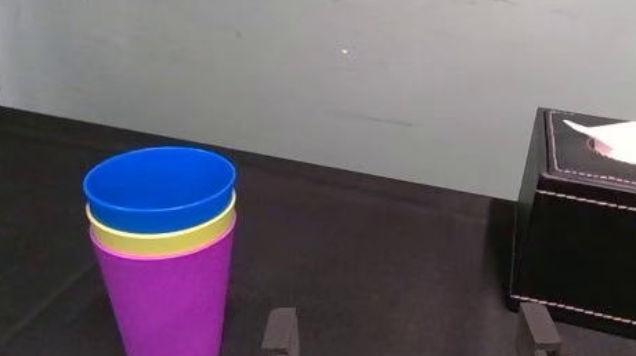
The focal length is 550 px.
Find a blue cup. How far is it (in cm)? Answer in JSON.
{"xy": [159, 186], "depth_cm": 27.0}
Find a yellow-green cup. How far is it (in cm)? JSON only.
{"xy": [159, 239], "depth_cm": 22.0}
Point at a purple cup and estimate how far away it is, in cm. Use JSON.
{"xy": [167, 312], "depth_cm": 23.8}
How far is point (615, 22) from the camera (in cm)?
63.2
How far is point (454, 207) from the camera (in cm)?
44.9
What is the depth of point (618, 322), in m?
0.323
